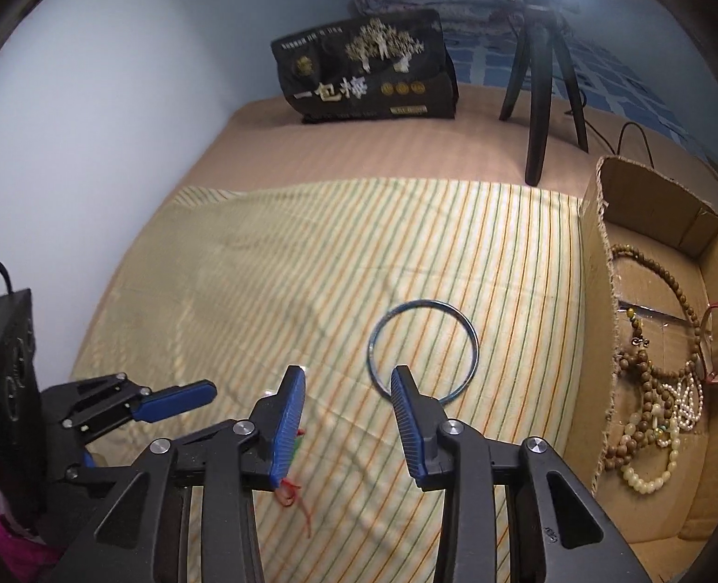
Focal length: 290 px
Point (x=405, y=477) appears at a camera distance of 13.5 cm.
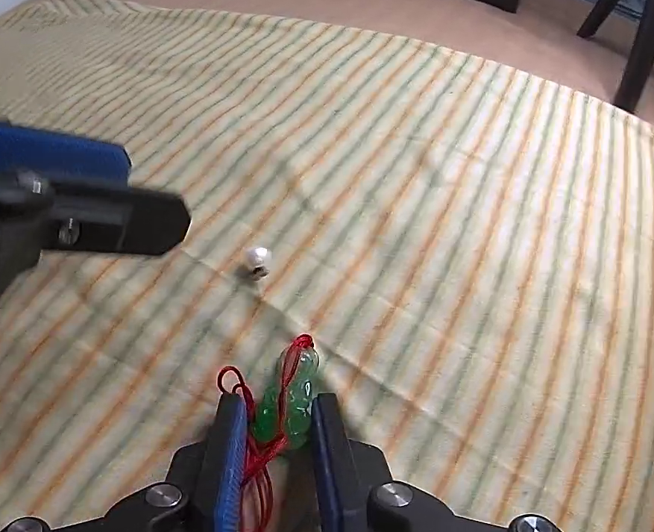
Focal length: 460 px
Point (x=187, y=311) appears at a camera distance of 13.9 cm.
